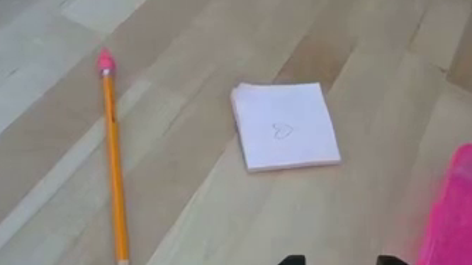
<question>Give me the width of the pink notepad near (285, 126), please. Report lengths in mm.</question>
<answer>Probably around 77 mm.</answer>
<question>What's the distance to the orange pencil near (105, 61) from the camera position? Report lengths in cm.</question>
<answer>The camera is 37.0 cm from the orange pencil near (105, 61).</answer>
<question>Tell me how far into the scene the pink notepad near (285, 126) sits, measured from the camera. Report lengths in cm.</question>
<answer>I'd estimate 37.0 cm.</answer>
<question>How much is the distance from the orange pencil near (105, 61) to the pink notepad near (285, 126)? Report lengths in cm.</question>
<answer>Roughly 15.5 cm in a straight line.</answer>
